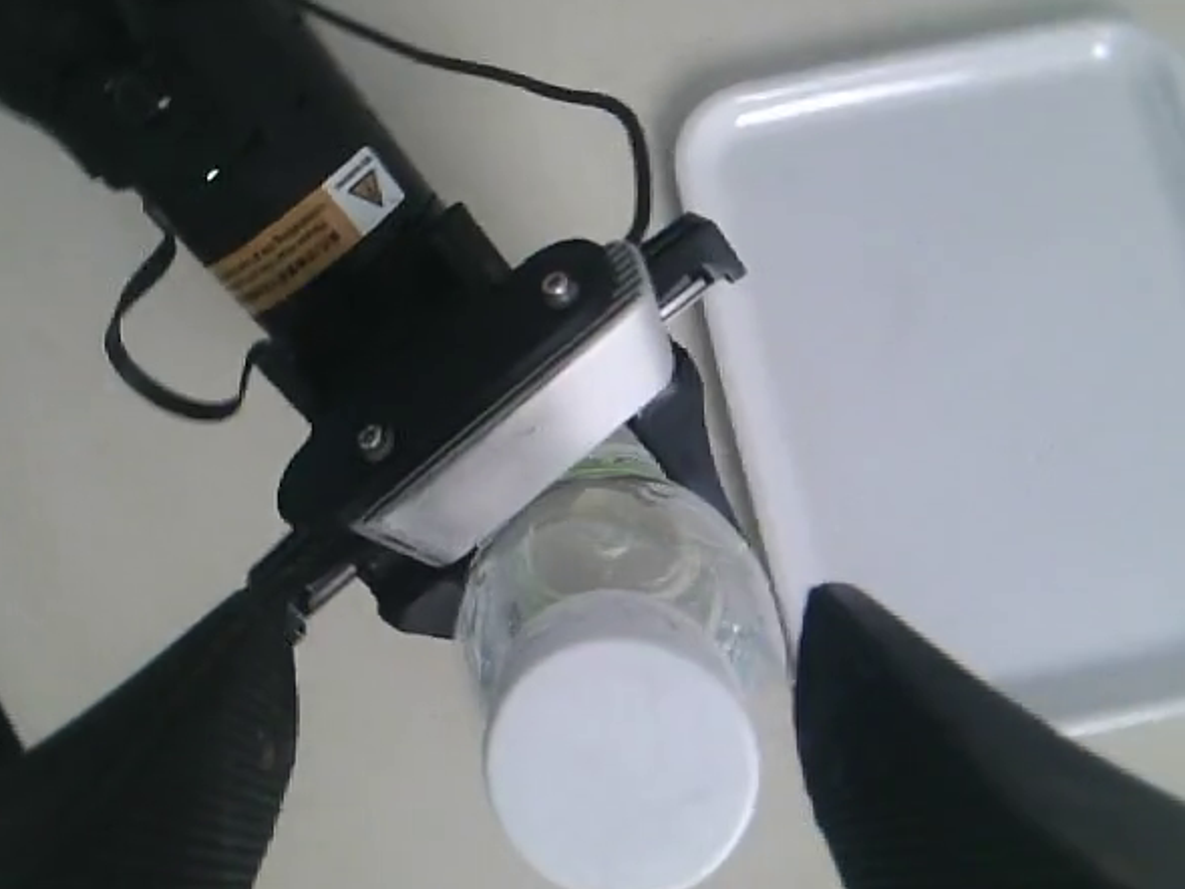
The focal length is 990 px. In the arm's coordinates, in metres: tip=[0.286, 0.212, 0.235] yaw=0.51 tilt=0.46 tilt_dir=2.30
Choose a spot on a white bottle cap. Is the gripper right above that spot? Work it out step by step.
White bottle cap: at (618, 755)
Where the gripper would land: (562, 633)
Offset right in the image ≈ 0.008 m
Offset up in the image ≈ -0.016 m
Image right, in the arm's axes = (cos(yaw), sin(yaw)) = (cos(0.51), sin(0.51)) = (0.873, 0.488)
Image up, in the arm's axes = (-sin(yaw), cos(yaw)) = (-0.488, 0.873)
Move = offset right × image right + offset up × image up = 0.008 × (0.873, 0.488) + (-0.016) × (-0.488, 0.873) = (0.015, -0.010) m
New position = tip + move = (0.286, 0.212) + (0.015, -0.010) = (0.301, 0.202) m
Distance to move = √(0.015² + (-0.010)²) = 0.018 m
Lined up (within 0.02 m)? 0.018 < 0.02, so yes
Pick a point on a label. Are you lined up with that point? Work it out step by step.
Label: at (361, 196)
Where the gripper would land: (562, 633)
Offset right in the image ≈ -0.053 m
Offset up in the image ≈ 0.086 m
Image right, in the arm's axes = (cos(yaw), sin(yaw)) = (cos(0.51), sin(0.51)) = (0.873, 0.488)
Image up, in the arm's axes = (-sin(yaw), cos(yaw)) = (-0.488, 0.873)
Move = offset right × image right + offset up × image up = -0.053 × (0.873, 0.488) + 0.086 × (-0.488, 0.873) = (-0.088, 0.049) m
New position = tip + move = (0.286, 0.212) + (-0.088, 0.049) = (0.198, 0.261) m
Distance to move = √((-0.088)² + 0.049²) = 0.101 m
Lined up (within 0.02 m)? 0.101 ≥ 0.02, so no
